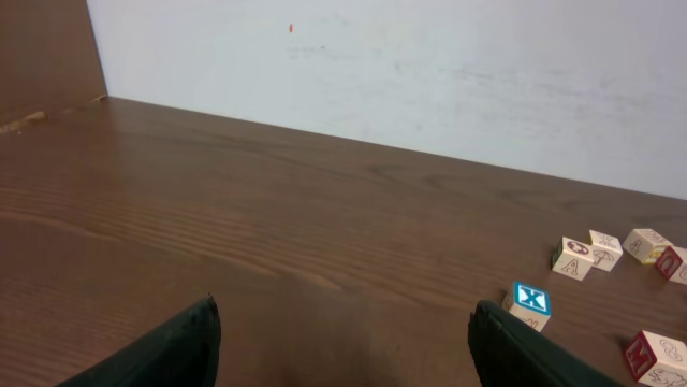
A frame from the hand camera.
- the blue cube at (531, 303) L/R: Right.
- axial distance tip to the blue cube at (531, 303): 15.1 cm.
